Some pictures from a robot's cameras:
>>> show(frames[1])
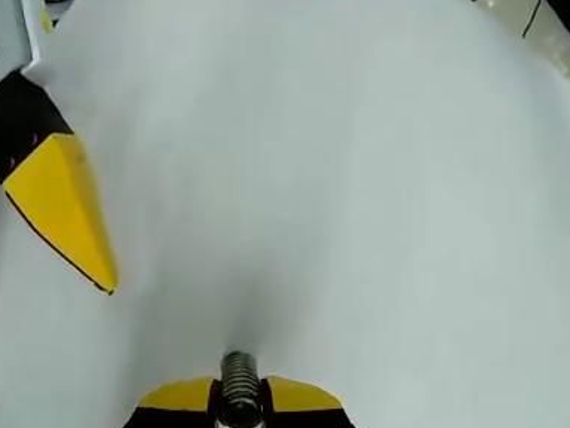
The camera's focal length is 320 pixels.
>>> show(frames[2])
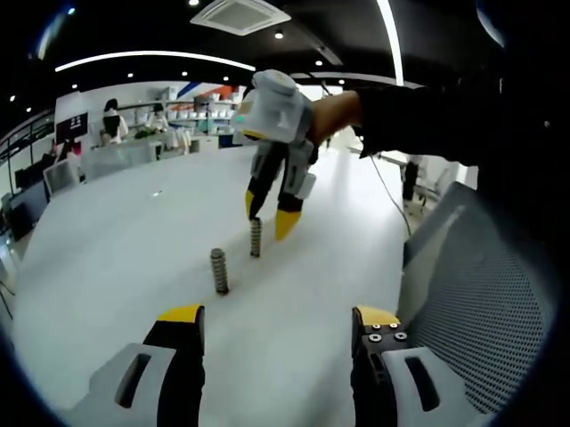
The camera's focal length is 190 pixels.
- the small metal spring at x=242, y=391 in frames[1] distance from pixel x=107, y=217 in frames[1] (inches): 4
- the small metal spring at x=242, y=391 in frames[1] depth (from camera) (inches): 4
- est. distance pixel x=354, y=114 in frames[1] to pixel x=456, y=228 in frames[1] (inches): 4
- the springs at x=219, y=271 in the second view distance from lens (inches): 7
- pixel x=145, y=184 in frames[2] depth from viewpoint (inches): 21
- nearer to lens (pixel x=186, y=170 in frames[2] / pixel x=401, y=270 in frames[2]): pixel x=401, y=270 in frames[2]
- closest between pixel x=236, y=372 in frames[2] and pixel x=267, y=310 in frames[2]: pixel x=236, y=372 in frames[2]
